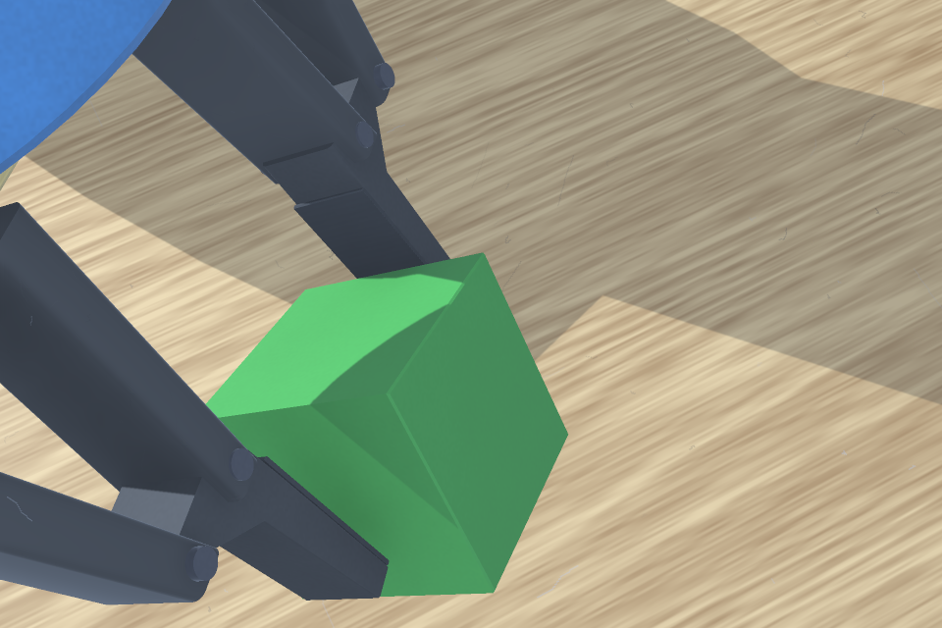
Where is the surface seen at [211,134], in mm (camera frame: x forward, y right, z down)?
(353, -79, -54)

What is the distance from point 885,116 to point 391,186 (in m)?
0.203

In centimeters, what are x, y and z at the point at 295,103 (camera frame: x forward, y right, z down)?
(18.9, -2.8, -3.4)

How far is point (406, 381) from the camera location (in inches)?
7.13

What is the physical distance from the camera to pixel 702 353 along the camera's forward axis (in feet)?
1.042

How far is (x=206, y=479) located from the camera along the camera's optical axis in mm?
159

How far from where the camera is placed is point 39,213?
0.342 metres

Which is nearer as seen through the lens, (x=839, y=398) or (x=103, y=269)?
(x=839, y=398)

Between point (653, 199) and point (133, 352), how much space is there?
0.218m

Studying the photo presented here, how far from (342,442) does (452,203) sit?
16.4cm

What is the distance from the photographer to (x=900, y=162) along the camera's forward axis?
0.344m

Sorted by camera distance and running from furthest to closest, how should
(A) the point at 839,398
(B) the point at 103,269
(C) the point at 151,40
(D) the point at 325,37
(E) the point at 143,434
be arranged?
(B) the point at 103,269 > (A) the point at 839,398 > (D) the point at 325,37 > (C) the point at 151,40 > (E) the point at 143,434

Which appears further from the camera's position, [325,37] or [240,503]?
[325,37]

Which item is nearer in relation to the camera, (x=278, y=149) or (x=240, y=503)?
(x=240, y=503)

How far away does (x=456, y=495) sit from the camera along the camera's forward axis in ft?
0.618

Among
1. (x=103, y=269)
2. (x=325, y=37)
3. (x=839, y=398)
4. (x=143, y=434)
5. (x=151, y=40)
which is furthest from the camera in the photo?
(x=103, y=269)

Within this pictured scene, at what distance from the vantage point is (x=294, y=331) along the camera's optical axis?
0.213m

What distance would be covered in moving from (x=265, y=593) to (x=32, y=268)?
6.72 inches

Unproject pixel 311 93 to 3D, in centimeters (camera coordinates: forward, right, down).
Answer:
(18.8, -2.6, -3.6)

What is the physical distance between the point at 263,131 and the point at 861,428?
18.7 cm

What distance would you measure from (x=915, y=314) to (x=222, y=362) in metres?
0.192

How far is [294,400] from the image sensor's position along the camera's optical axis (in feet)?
0.616

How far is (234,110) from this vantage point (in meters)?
0.193
